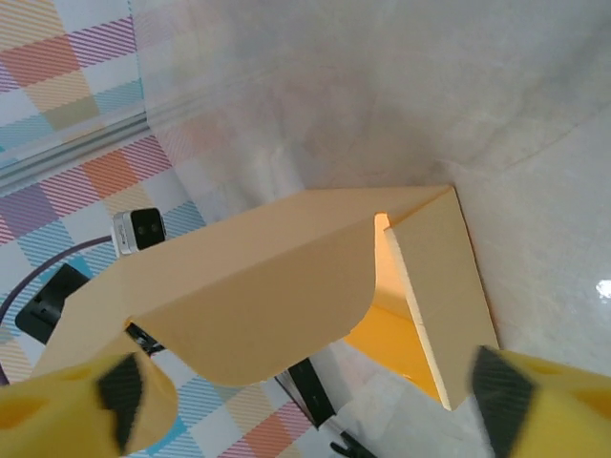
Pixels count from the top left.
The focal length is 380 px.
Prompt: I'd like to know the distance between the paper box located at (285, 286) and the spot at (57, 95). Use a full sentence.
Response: The paper box located at (285, 286) and the spot at (57, 95) are 65.5 centimeters apart.

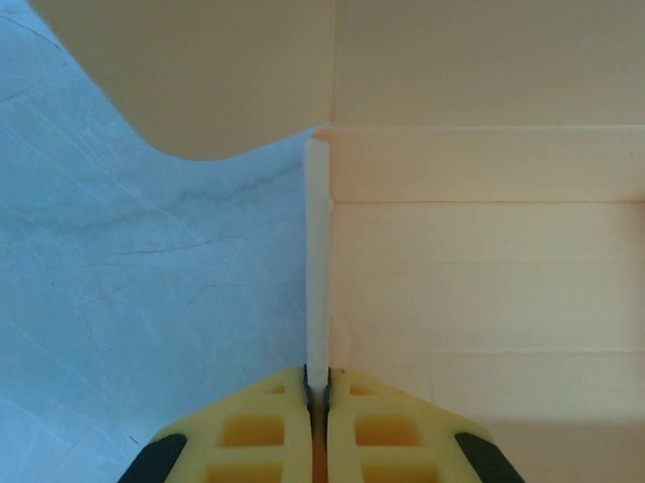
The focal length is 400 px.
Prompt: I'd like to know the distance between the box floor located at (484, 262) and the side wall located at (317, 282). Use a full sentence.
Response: The box floor located at (484, 262) and the side wall located at (317, 282) are 6.5 centimeters apart.

